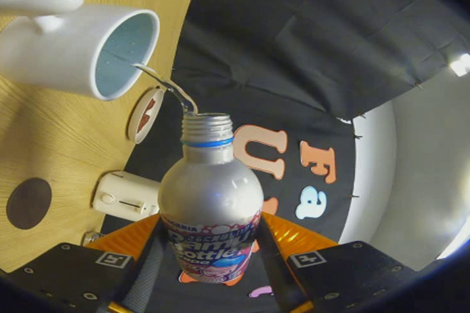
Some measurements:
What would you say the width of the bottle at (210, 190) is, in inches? Around 2.4 inches
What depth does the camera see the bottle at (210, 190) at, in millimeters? Around 104 millimeters
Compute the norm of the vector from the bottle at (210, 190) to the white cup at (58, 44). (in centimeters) Around 11.5 centimeters
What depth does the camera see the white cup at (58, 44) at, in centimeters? Around 6.9 centimeters
